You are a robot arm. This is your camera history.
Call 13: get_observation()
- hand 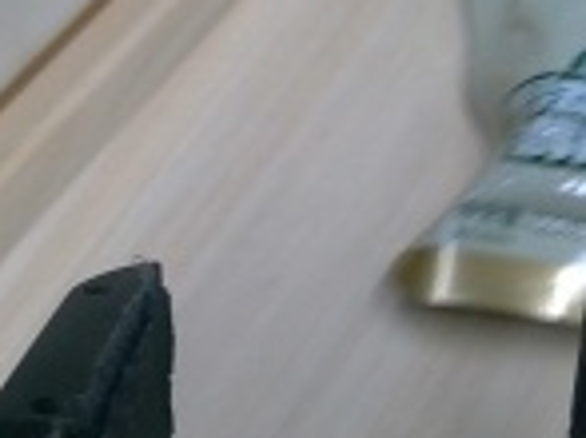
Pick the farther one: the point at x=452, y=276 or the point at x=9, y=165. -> The point at x=9, y=165.
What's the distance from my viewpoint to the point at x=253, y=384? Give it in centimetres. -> Roughly 16.6 cm.
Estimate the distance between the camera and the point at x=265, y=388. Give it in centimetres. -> Roughly 16.5 cm.
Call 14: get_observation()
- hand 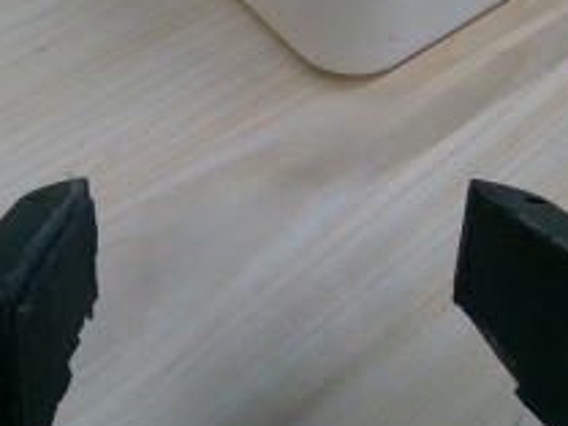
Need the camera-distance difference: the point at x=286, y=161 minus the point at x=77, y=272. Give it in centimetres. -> Roughly 8.8 cm.
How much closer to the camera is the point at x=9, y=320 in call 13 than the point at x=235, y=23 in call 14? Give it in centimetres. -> 2.8 cm.
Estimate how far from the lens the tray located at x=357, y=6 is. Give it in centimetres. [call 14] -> Roughly 15.5 cm.
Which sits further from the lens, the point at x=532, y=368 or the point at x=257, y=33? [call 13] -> The point at x=257, y=33.
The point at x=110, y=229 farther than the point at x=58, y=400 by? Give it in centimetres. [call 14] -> Roughly 8.8 cm.
